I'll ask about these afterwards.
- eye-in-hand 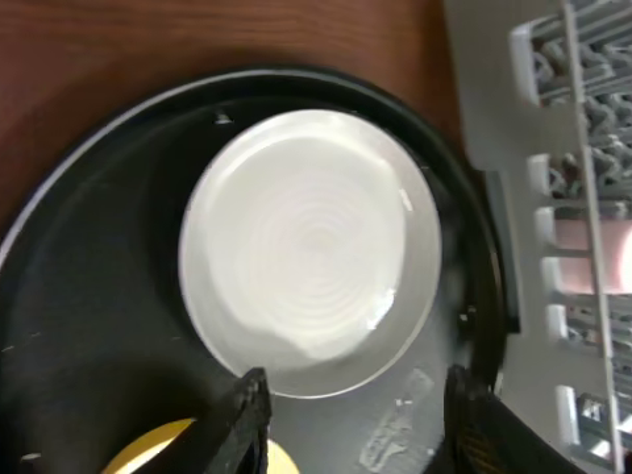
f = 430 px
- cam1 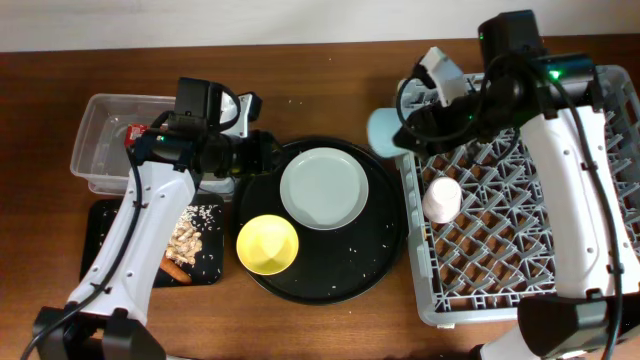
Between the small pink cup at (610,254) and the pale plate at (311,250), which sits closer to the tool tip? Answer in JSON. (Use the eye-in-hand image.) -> {"value": "pale plate"}
